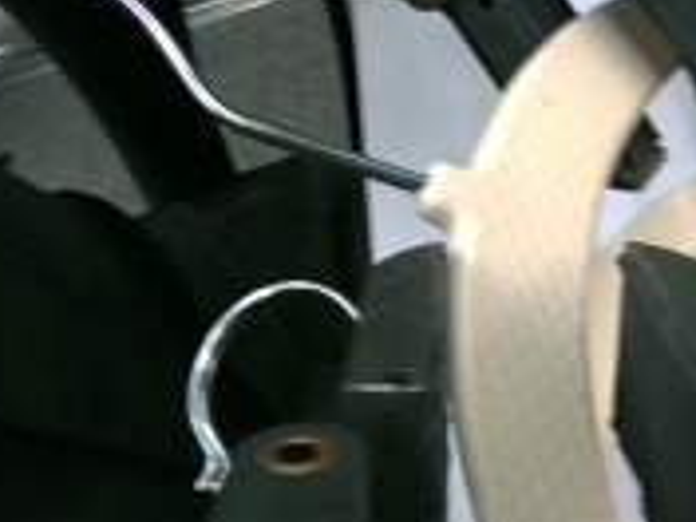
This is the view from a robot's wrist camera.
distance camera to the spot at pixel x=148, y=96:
48.1 cm
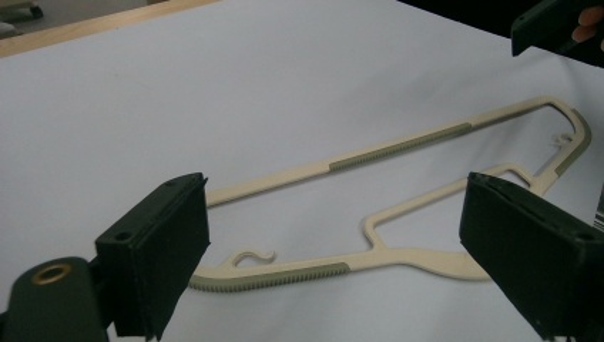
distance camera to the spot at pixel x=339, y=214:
21.3 cm
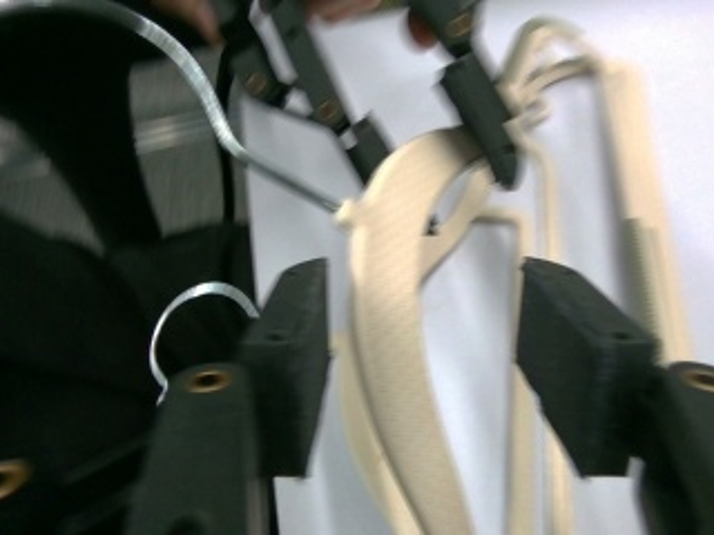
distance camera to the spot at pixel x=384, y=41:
32.6 cm
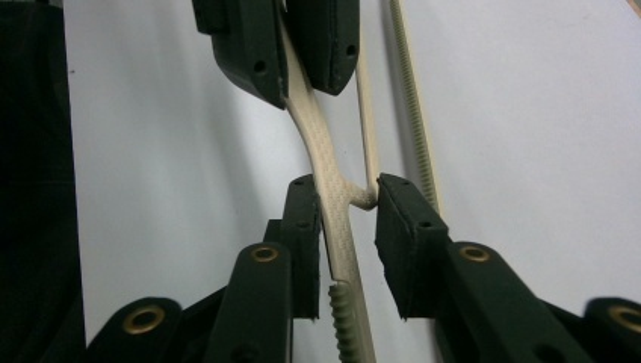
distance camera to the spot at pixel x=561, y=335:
4.6 cm
